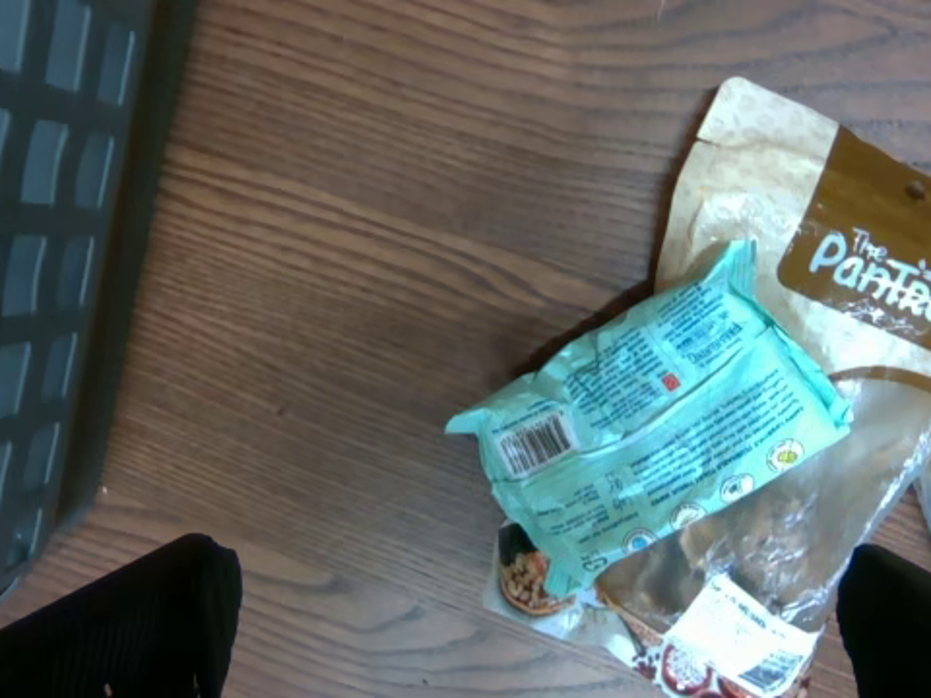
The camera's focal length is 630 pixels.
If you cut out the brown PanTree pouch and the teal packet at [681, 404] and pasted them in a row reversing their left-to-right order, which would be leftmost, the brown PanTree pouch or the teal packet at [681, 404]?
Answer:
the brown PanTree pouch
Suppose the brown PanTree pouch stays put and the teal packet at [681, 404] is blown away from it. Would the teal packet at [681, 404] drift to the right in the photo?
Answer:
no
